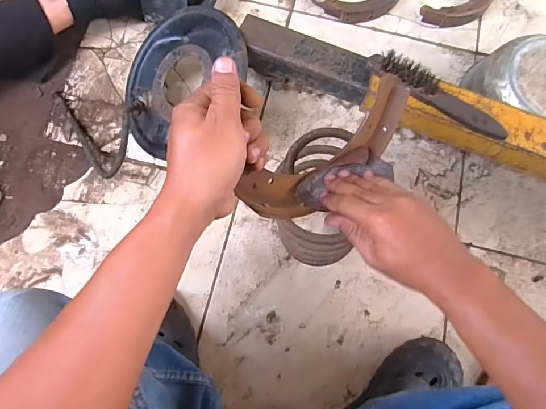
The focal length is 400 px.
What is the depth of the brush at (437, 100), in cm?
62.4
